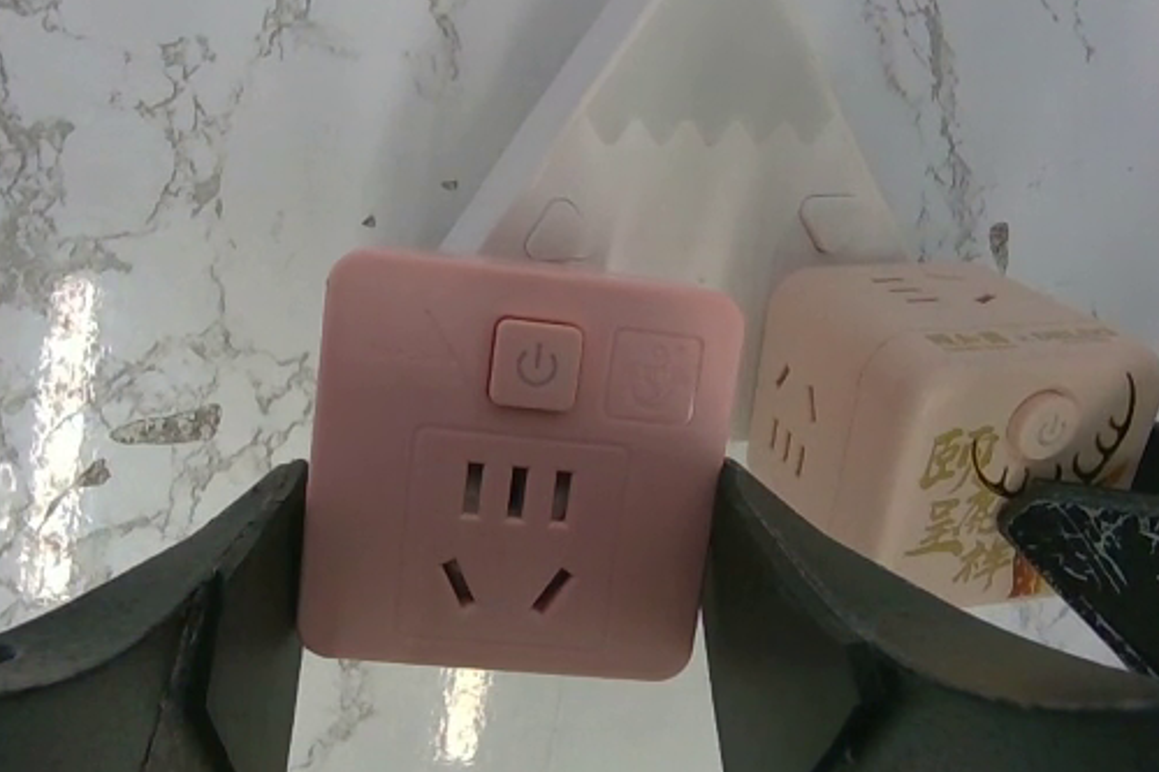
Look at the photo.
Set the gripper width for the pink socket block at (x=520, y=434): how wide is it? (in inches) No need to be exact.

2 in

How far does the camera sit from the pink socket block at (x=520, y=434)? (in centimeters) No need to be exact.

13 cm

